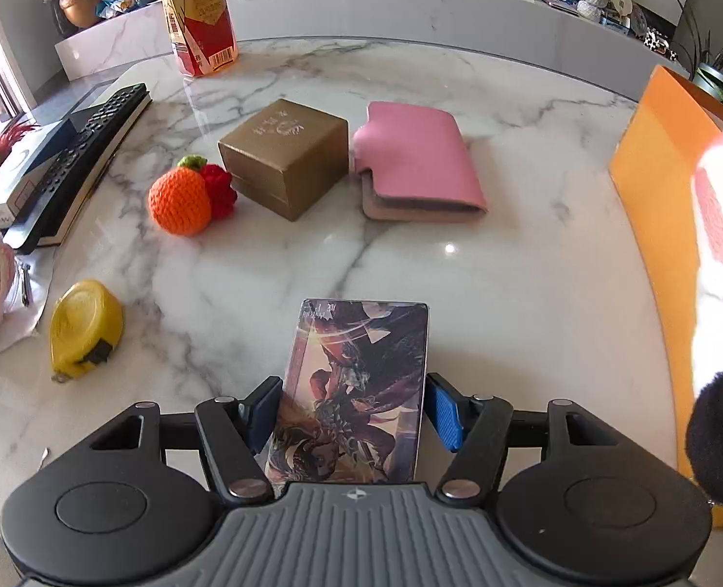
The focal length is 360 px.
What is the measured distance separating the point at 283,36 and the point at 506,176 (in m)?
1.53

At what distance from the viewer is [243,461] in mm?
66

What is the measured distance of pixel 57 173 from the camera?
0.21 meters

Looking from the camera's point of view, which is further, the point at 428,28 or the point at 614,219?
the point at 428,28

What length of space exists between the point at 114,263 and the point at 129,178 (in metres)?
0.09

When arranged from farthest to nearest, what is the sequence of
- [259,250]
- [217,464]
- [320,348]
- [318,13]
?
[318,13], [259,250], [320,348], [217,464]

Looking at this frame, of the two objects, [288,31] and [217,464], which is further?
[288,31]

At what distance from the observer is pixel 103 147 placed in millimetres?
244

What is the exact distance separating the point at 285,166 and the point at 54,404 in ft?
0.64

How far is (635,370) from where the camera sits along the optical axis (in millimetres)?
163

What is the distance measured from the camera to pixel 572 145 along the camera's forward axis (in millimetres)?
264

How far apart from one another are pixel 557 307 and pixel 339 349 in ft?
0.42

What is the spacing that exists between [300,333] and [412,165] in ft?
0.41

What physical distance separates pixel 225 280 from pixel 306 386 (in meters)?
0.09

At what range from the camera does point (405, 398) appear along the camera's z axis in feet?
0.40

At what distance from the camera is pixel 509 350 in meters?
0.17

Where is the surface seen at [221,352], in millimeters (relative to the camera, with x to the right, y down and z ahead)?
(-69, 29, 169)

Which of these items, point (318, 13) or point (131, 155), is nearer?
point (131, 155)

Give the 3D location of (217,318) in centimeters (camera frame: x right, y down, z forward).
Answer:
(-7.5, 1.3, 17.9)

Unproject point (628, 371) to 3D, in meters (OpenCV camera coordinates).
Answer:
(0.153, 0.044, 0.163)

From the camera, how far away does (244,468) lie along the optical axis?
0.06m

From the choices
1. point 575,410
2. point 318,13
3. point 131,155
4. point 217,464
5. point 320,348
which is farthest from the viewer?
point 318,13

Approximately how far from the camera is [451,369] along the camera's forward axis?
16.6 centimetres
